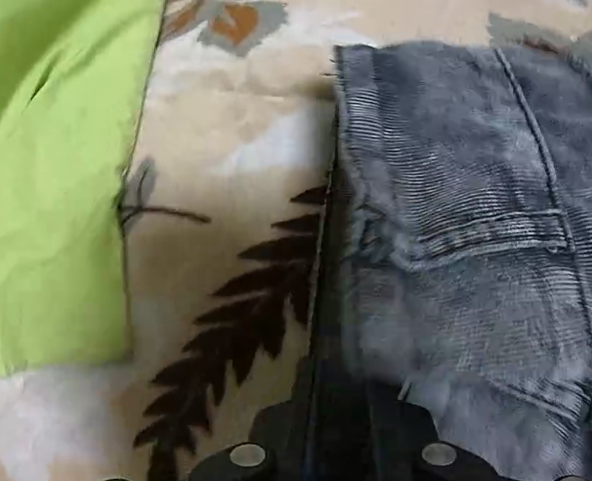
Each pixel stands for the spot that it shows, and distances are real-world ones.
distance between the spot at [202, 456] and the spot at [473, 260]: 11.6 centimeters
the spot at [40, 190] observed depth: 18.2 centimeters
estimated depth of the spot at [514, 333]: 9.9 centimeters
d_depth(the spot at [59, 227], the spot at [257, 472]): 10.7 centimeters
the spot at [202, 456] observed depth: 14.6 centimeters
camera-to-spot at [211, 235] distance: 18.4 centimeters
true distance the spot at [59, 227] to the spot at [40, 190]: 2.4 centimeters
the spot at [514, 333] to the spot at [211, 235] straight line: 12.6 centimeters
